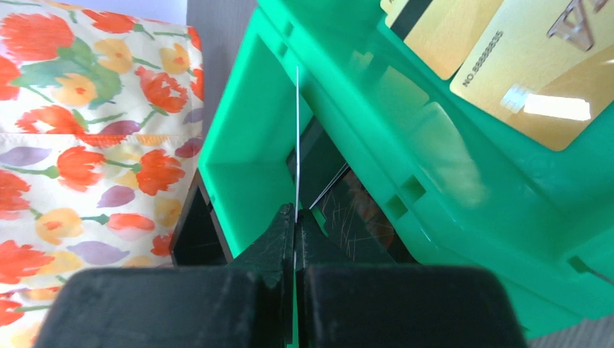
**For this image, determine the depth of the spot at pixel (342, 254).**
0.091 m.

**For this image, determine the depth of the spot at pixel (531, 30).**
0.125 m.

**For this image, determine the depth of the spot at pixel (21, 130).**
0.225 m.

